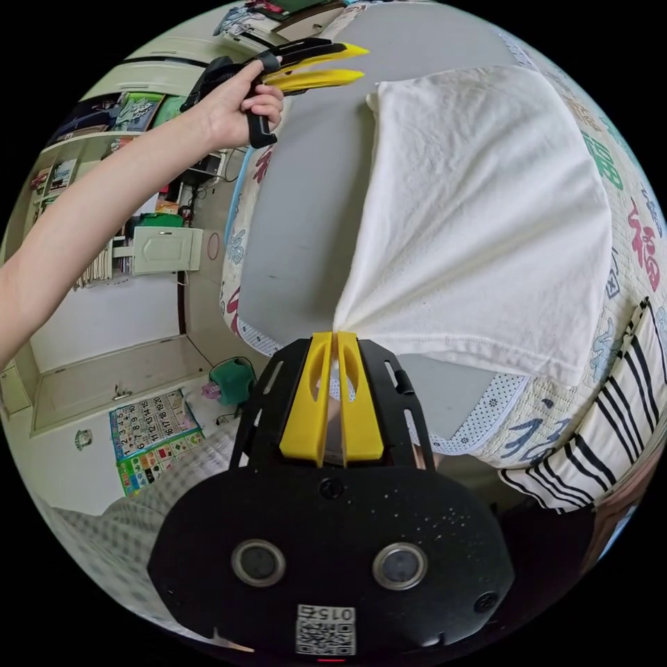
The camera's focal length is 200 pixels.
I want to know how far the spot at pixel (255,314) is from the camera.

Close to 34.3 centimeters.

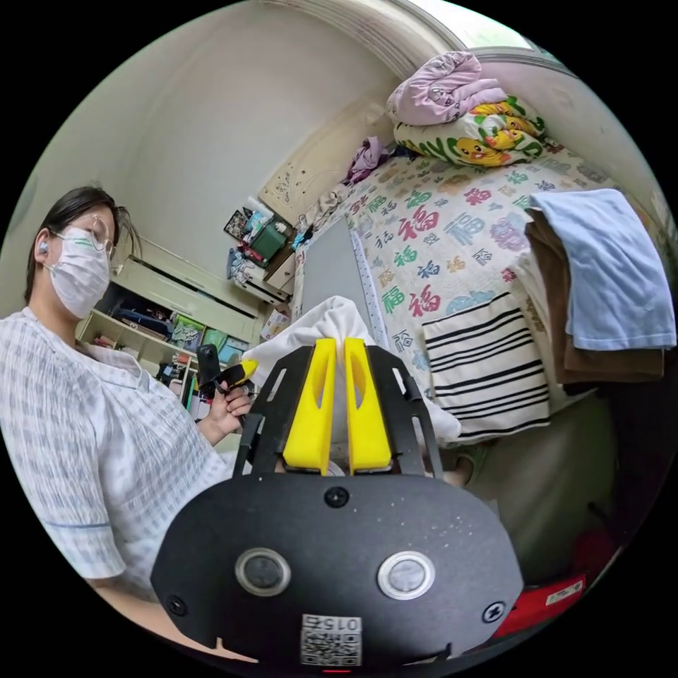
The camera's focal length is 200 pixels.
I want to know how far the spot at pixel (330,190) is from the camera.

Close to 147.2 centimeters.

